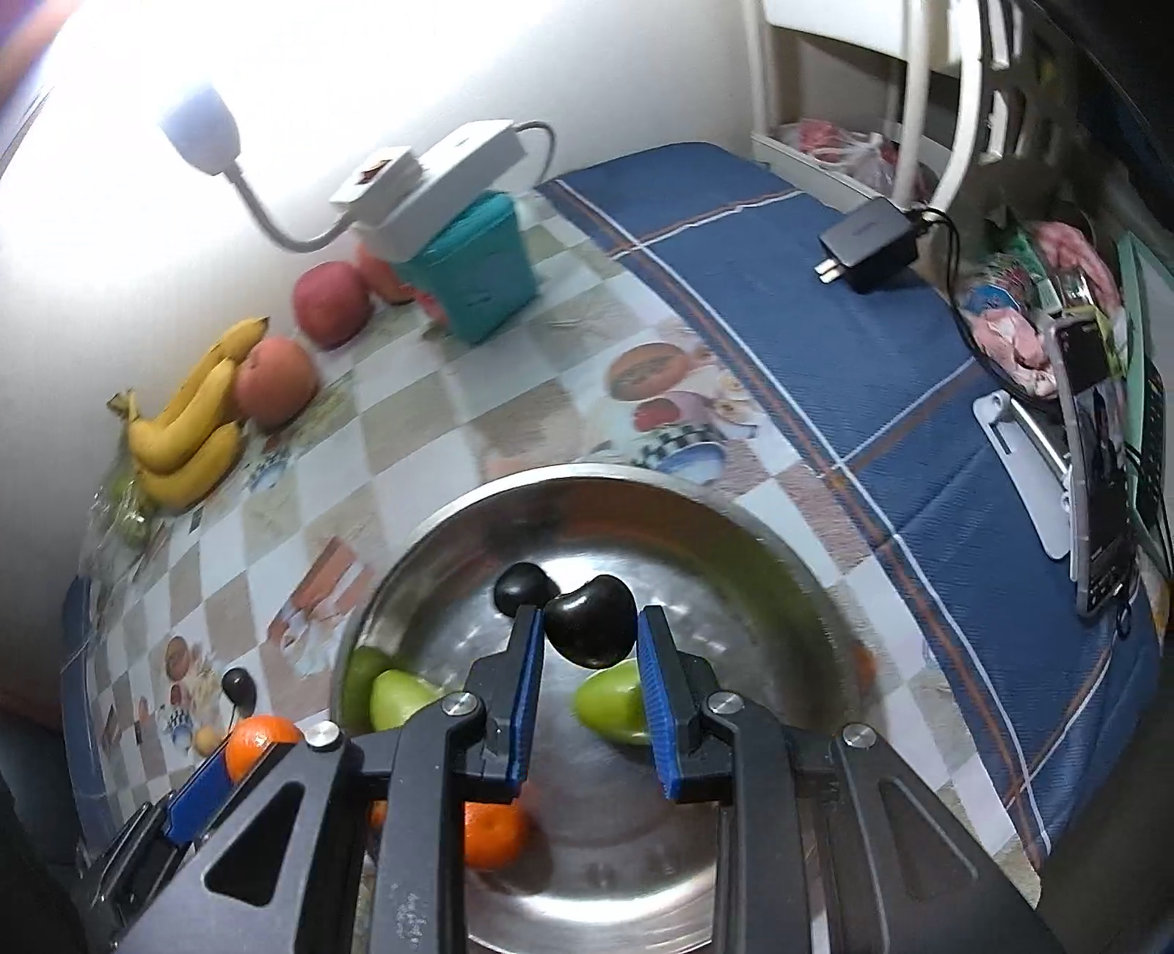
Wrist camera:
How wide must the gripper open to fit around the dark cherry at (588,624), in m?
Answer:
0.026 metres
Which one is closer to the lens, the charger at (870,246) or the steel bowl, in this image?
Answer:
the steel bowl
